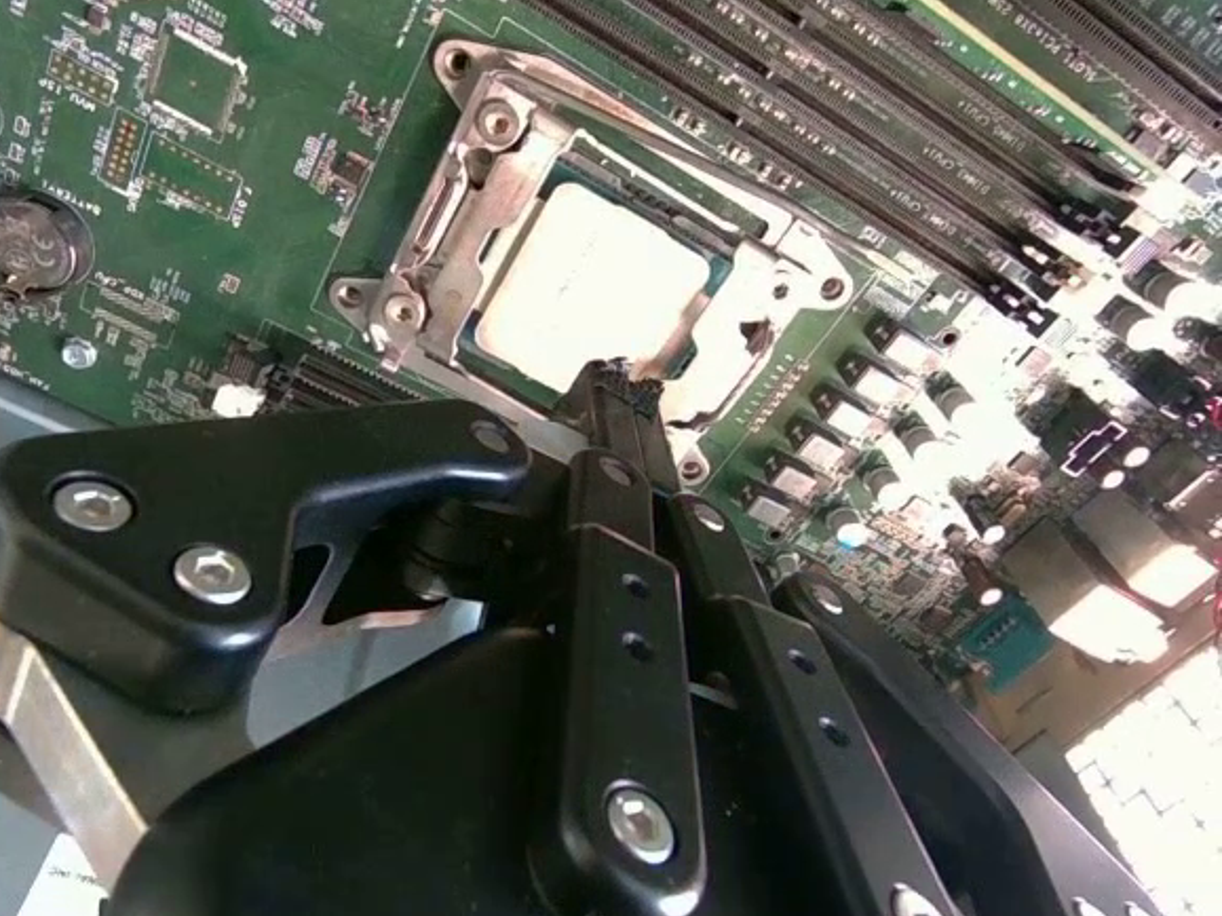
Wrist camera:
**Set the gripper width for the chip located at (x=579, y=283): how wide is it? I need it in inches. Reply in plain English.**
To grasp the chip located at (x=579, y=283), the gripper must open about 1.5 in.

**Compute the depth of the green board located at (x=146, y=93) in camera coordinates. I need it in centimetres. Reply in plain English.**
The z-distance from the camera to the green board located at (x=146, y=93) is 17.0 cm.

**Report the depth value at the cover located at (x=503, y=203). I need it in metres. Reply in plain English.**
Along the camera's viewing axis, the cover located at (x=503, y=203) is 0.173 m out.

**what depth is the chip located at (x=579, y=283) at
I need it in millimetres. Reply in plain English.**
From where the picture was taken, the chip located at (x=579, y=283) is about 180 mm away.

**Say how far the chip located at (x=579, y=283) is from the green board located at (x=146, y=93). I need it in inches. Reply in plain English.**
distance from the chip located at (x=579, y=283) to the green board located at (x=146, y=93) is roughly 3.8 in

